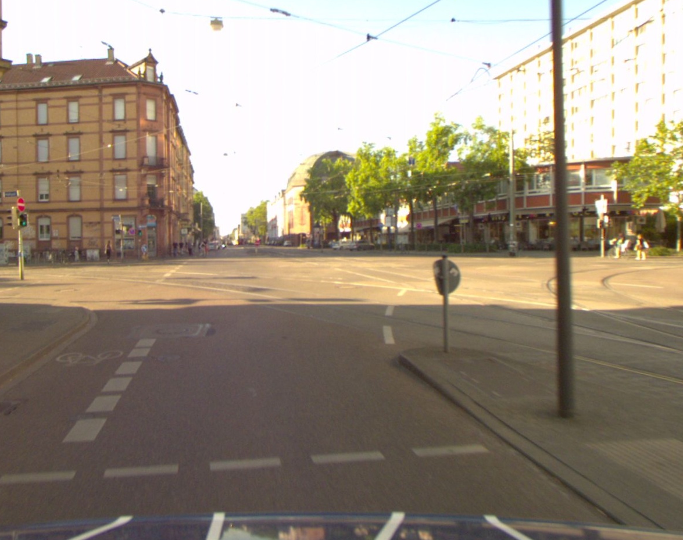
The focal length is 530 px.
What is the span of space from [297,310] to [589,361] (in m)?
7.13

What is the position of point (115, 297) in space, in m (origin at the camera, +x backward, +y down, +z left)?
(-14.22, 0.84, 6.55)

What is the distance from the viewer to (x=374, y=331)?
11.3 m

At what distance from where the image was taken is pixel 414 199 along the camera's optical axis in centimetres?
6413

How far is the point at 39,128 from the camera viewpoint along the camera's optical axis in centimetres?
4504

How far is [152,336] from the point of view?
348 inches

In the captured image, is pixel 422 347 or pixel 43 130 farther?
pixel 43 130

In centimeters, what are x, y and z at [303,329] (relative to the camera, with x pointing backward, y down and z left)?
(-1107, 122, 91)

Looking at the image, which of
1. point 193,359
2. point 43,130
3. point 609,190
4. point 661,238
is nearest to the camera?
point 193,359

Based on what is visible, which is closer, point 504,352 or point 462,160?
point 504,352

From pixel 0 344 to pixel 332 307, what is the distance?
9.24m

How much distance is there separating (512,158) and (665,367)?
41.1m

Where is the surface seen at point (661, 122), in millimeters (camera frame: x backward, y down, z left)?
(-88028, -21404, -43852)

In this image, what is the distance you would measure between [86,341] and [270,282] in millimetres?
15546

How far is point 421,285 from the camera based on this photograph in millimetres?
24810

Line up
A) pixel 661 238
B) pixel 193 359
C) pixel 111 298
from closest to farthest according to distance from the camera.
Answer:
pixel 193 359
pixel 111 298
pixel 661 238

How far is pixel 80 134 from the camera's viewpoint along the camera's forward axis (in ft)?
149

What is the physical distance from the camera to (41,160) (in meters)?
45.4

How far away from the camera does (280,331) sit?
1077cm

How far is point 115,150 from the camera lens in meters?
45.8

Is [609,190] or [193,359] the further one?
[609,190]

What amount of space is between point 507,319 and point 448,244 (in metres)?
59.1

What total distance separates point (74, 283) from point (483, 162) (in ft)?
144
